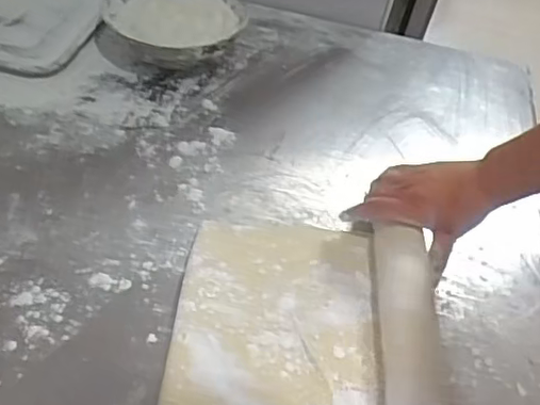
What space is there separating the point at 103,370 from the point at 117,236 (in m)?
0.152

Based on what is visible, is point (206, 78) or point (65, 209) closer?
point (65, 209)

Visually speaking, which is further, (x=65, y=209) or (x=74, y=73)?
(x=74, y=73)

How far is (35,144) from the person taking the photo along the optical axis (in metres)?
0.714

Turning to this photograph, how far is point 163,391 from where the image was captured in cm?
50.5

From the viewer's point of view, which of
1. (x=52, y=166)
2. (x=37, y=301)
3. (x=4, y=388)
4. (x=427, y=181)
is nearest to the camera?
(x=4, y=388)

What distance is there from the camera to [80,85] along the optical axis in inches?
31.50

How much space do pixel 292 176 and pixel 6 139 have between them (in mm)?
338

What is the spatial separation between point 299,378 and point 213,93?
1.377 ft

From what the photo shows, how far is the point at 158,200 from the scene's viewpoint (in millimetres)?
672

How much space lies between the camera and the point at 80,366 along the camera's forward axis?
518mm

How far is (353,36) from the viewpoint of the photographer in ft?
3.131

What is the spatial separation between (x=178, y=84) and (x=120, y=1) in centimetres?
16.7

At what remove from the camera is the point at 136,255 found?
0.609 m

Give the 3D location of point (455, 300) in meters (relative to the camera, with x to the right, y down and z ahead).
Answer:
(0.182, 0.096, 0.627)

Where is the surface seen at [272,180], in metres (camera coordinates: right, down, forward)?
(0.002, -0.025, 0.708)

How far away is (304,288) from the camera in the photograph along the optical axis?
0.605 metres

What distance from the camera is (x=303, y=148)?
762 mm

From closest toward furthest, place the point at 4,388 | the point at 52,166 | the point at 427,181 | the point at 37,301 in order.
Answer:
the point at 4,388 < the point at 37,301 < the point at 427,181 < the point at 52,166

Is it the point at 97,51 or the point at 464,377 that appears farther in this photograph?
the point at 97,51

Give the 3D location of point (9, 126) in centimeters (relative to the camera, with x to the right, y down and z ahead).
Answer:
(-31.4, -9.2, 73.1)

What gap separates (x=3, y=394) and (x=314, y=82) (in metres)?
0.565

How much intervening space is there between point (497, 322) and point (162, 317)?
0.322m
